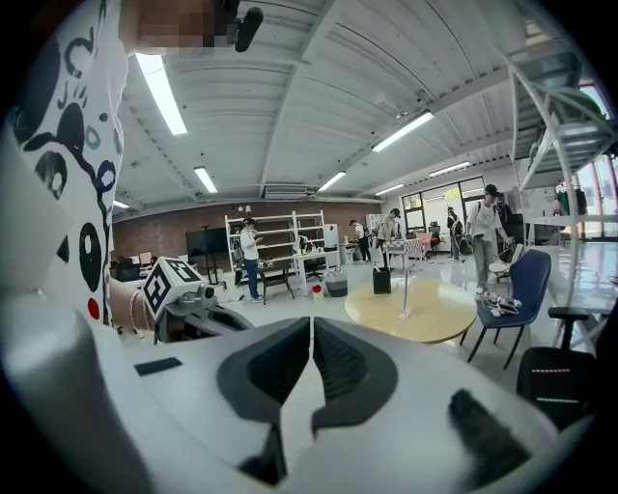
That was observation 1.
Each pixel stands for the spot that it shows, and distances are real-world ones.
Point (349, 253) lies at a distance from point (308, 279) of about 7.4 ft.
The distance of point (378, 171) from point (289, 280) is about 13.8 ft.
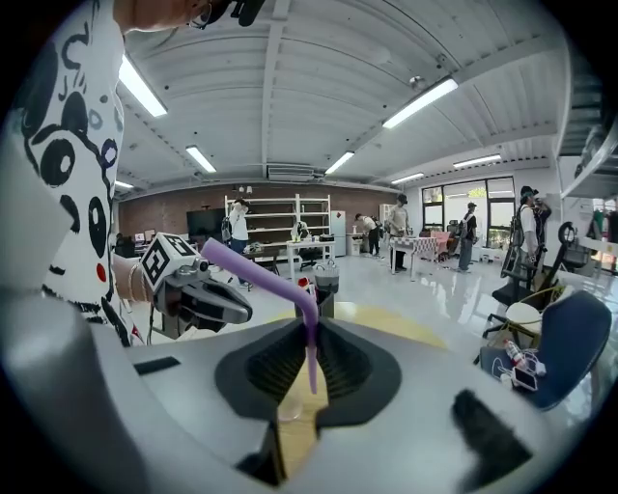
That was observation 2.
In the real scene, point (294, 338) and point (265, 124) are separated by 9.1 ft, point to point.
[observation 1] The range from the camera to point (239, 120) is 5.4 ft.
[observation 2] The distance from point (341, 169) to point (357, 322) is 15.7 ft.
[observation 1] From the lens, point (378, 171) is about 13.2 ft away.
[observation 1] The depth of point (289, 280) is 12.8 ft.
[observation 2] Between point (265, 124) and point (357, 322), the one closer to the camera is point (357, 322).
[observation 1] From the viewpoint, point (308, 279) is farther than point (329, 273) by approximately 4.2 ft.
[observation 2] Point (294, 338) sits 0.3 ft from the camera.
